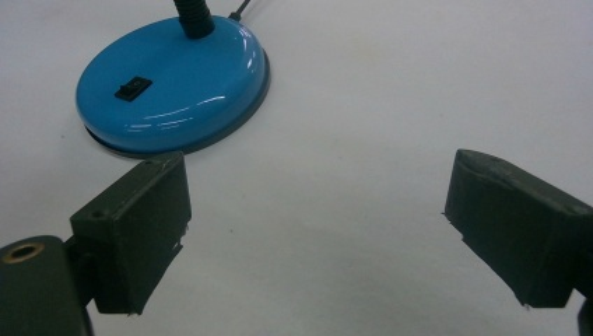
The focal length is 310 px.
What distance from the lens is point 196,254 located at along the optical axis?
158 mm

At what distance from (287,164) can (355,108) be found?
2.50 inches

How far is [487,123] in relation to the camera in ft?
0.617

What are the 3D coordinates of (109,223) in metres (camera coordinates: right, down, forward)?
(-0.038, 0.011, 0.062)

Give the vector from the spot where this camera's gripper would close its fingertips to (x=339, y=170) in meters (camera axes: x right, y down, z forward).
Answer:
(0.017, -0.005, 0.067)

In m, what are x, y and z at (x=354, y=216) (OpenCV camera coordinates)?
(0.031, 0.026, 0.161)

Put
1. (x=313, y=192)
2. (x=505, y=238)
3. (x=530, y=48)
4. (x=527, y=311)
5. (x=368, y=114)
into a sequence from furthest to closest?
(x=530, y=48)
(x=368, y=114)
(x=313, y=192)
(x=527, y=311)
(x=505, y=238)

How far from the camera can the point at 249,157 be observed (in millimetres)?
191

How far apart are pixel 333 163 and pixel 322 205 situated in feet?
0.096

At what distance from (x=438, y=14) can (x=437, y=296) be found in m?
0.237

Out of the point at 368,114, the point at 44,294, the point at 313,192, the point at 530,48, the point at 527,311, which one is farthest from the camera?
the point at 530,48

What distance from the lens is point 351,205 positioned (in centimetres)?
16.5

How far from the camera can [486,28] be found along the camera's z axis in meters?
0.244

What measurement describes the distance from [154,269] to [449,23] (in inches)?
11.15

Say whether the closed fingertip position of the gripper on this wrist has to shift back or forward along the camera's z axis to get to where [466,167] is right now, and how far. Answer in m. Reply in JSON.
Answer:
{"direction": "back", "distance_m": 0.027}

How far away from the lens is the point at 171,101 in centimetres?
19.3

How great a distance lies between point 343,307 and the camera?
0.136 meters

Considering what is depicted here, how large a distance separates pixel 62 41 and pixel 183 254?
28.3 centimetres

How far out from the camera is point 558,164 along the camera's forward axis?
0.167 meters

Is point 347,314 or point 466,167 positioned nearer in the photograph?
point 466,167

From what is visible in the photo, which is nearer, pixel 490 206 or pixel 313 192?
pixel 490 206

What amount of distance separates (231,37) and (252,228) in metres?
0.149

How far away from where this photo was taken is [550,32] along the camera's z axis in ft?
0.765

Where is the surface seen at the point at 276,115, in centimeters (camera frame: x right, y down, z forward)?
(-1.4, -3.6, 21.0)

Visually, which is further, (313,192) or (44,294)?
(313,192)

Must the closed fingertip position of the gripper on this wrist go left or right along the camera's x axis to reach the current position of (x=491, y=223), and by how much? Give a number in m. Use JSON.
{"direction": "right", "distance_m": 0.042}

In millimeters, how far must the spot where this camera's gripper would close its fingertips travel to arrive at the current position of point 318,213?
55
